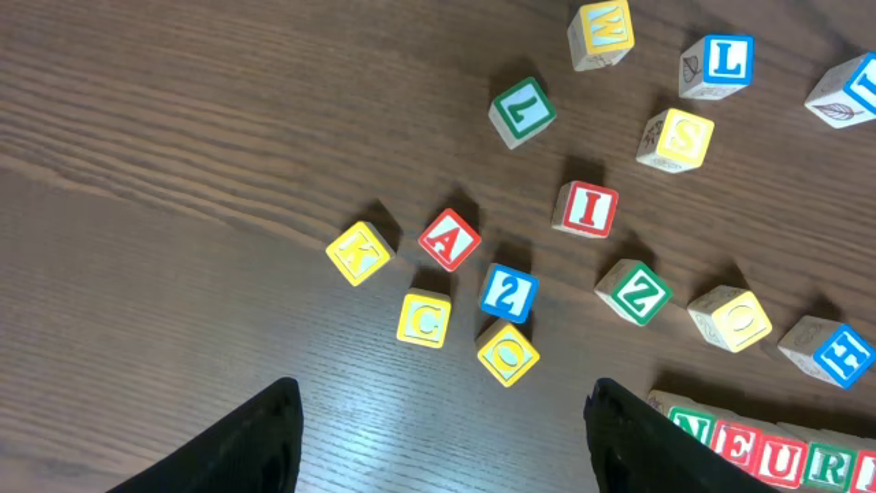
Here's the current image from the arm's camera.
In the photo, the yellow block @ (360,252) is found to the left of the gripper.
In the left-right direction, the green-faced cube @ (522,108) is displaced from the claw by 2.0 inches right.
The gap from the gripper tips to the blue-framed block @ (503,310) is around 7.3 inches.
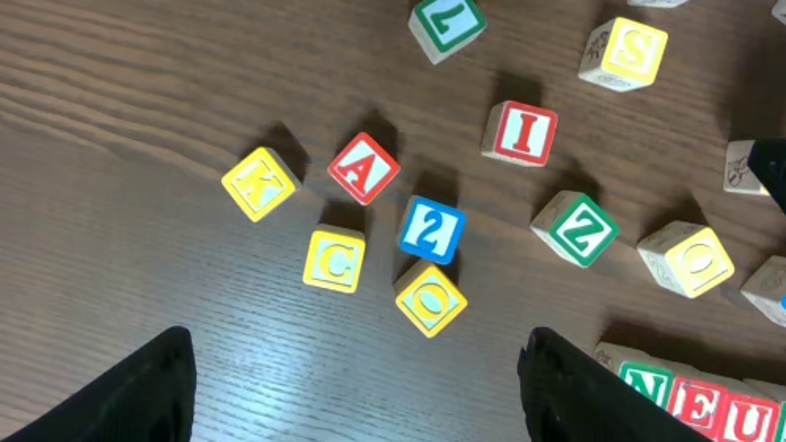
In the photo, the green-faced cube @ (447,24) is found to the right of the gripper.
In the left-right direction, the blue-framed block @ (436,249) is displaced from the claw by 1.8 inches right.
The gap from the gripper tips to the yellow block @ (335,260) is around 7.2 inches.
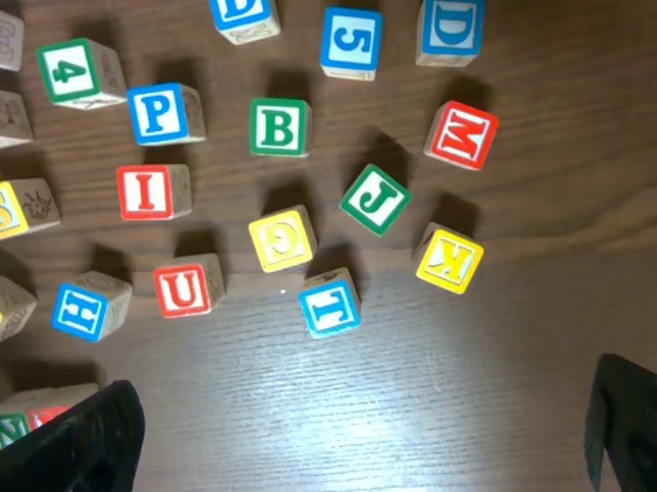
In the photo, the green-faced cube @ (80,67) is found to the left of the gripper.
In the left-right direction, the blue-framed block @ (336,36) is displaced from the claw by 0.4 inches left.
The gap from the gripper tips to the yellow block @ (455,253) is around 6.7 inches.
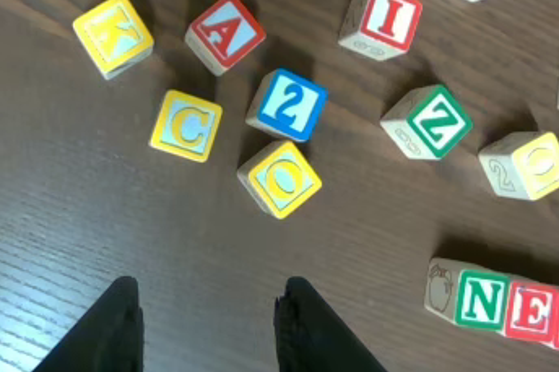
In the photo, the yellow block @ (283,177) is found to the right of the gripper.
In the left-right direction, the blue-framed block @ (311,95) is displaced from the claw by 2.2 inches right.
